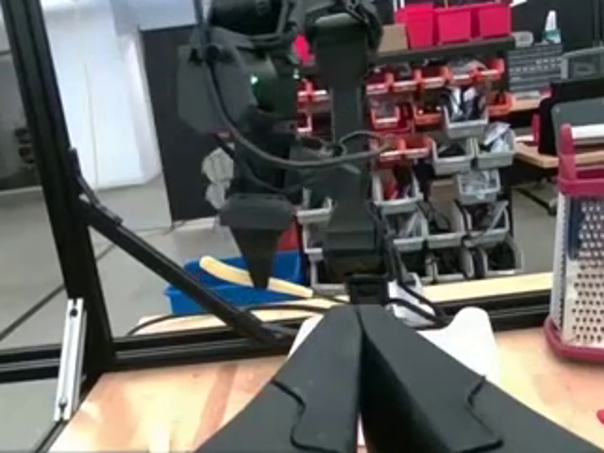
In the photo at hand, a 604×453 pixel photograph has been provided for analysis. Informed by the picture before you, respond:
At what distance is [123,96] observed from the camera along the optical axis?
510.3 centimetres

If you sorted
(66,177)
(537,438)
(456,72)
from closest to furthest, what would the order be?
(537,438) → (66,177) → (456,72)

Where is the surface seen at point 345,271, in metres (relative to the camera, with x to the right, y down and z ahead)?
(0.054, 0.056, 0.765)

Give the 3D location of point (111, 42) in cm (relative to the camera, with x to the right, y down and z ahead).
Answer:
(-157.9, -153.2, 503.3)

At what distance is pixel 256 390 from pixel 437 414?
26.22 inches

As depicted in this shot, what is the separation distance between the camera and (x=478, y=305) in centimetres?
81.3

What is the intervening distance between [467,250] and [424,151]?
44.0cm

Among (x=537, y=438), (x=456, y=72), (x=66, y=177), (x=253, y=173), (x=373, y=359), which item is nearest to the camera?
(x=537, y=438)

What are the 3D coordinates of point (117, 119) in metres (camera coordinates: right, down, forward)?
(-1.558, -0.906, 5.126)

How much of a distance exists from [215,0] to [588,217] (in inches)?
16.90

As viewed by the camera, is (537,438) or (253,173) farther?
(253,173)

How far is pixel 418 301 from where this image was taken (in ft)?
2.61

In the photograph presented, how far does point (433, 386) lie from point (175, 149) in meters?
4.86

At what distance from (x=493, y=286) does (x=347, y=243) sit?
0.27 meters

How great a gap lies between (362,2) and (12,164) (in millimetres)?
5176

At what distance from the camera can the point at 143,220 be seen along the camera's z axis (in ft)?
16.25

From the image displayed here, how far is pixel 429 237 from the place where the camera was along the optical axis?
2.37 meters

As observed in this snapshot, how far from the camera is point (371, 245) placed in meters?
0.74

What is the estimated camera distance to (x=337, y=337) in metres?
0.09

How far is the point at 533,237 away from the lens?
11.079 feet

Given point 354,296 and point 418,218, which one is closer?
point 354,296

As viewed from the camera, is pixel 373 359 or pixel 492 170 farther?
pixel 492 170

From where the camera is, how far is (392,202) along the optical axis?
7.626 ft
